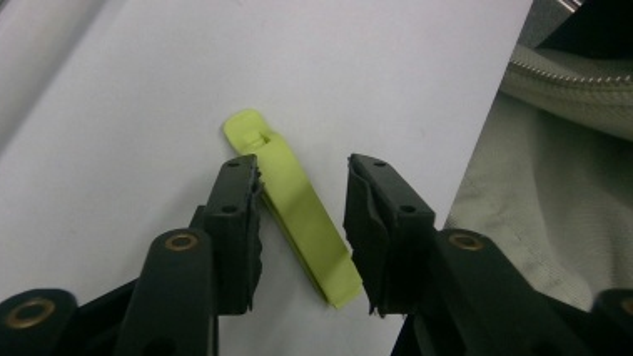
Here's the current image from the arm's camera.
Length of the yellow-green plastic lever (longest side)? 6.8cm
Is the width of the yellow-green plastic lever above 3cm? no
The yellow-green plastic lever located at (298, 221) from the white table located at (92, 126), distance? 6.7cm
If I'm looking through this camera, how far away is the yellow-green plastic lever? 11.1cm
